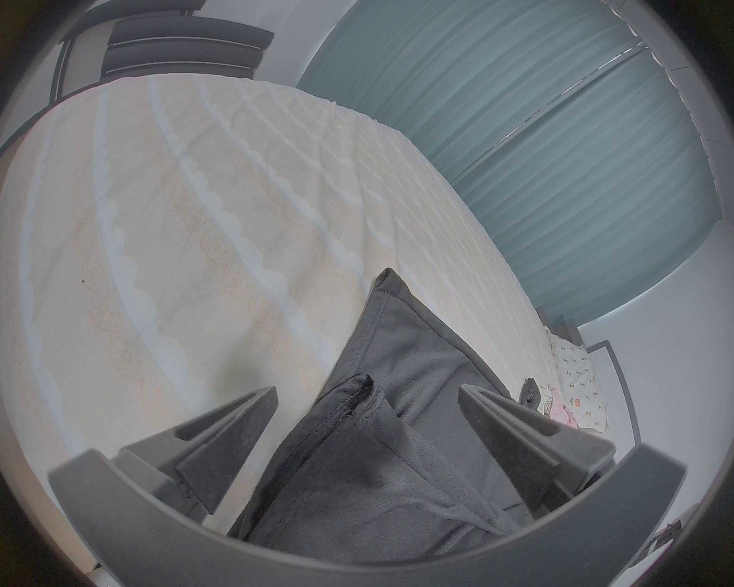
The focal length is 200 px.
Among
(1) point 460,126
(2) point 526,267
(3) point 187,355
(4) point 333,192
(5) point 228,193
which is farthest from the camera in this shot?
(2) point 526,267

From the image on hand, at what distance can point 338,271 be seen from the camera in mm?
170

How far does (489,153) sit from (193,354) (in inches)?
63.48

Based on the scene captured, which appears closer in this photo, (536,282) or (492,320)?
(492,320)

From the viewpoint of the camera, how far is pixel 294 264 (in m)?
0.146

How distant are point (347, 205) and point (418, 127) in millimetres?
1470

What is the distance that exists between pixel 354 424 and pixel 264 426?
0.055 meters

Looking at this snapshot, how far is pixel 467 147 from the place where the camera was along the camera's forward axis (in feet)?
3.491

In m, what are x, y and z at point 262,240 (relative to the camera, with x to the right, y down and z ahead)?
(-0.078, -0.040, 0.137)

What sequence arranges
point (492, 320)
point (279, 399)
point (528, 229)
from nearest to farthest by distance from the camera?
point (279, 399) < point (492, 320) < point (528, 229)

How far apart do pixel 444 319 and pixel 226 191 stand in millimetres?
271

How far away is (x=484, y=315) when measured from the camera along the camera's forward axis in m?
0.353

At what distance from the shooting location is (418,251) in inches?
11.20

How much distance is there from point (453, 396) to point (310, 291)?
0.177 metres

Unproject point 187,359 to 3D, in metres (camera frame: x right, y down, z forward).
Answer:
(-0.092, 0.034, 0.078)

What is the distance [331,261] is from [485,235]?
1040 mm

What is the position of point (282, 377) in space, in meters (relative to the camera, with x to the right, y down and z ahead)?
(-0.050, 0.049, 0.107)

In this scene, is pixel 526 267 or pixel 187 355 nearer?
pixel 187 355

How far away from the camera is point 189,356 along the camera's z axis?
7.9 cm

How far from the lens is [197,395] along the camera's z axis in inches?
2.91

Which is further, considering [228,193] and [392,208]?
[392,208]

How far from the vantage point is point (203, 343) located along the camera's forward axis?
3.42 inches

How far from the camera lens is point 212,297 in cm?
9.9
